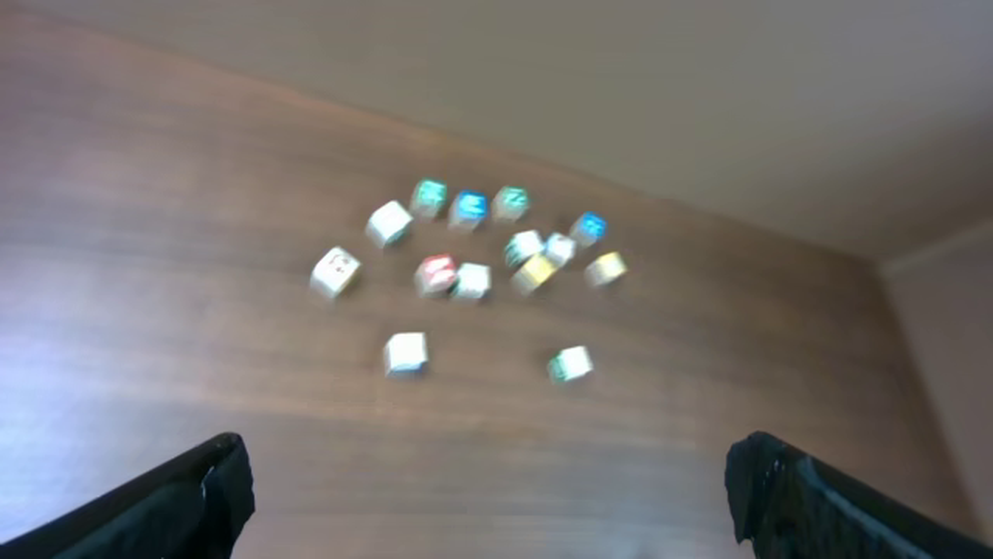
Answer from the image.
Please tell me the depth of the baseball cube near 405,350 as seen from the camera.
Options: 98.4 cm | 49.9 cm
49.9 cm
Left or right of the claw is the baseball cube near 405,350?
Options: right | left
left
